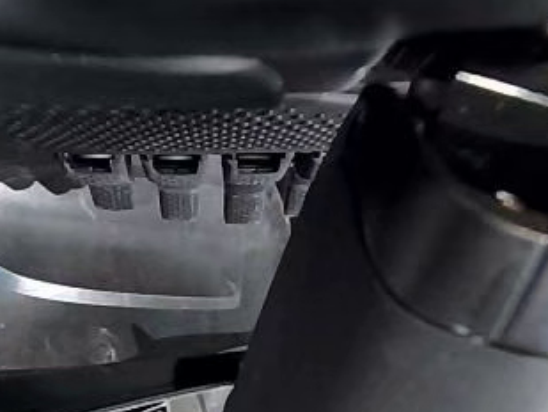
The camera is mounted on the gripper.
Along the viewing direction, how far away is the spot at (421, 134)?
about 0.068 meters
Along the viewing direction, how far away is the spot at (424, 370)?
about 0.071 meters
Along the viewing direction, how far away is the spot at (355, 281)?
about 0.074 meters
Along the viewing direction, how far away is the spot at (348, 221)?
about 0.075 meters
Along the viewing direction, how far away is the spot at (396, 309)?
about 0.071 meters
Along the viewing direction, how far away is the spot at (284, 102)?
about 0.080 meters
